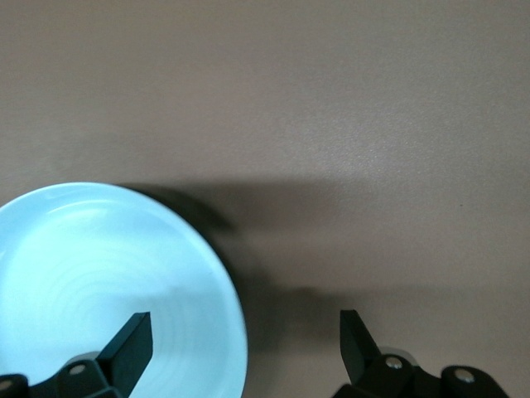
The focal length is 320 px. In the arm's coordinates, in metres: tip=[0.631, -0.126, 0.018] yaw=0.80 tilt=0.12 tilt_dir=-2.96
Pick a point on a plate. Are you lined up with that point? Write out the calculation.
Plate: at (94, 253)
Where the gripper would land: (253, 298)
Offset right in the image ≈ -0.097 m
Offset up in the image ≈ 0.027 m
Image right, in the arm's axes = (cos(yaw), sin(yaw)) = (cos(0.80), sin(0.80)) = (0.697, 0.717)
Image up, in the arm's axes = (-sin(yaw), cos(yaw)) = (-0.717, 0.697)
Move = offset right · image right + offset up · image up = -0.097 · (0.697, 0.717) + 0.027 · (-0.717, 0.697) = (-0.087, -0.051) m
Goal = tip + move = (0.631, -0.126) + (-0.087, -0.051) = (0.544, -0.177) m
Distance to move = √((-0.087)² + (-0.051)²) = 0.101 m
Lined up (within 0.02 m)? 0.101 ≥ 0.02, so no
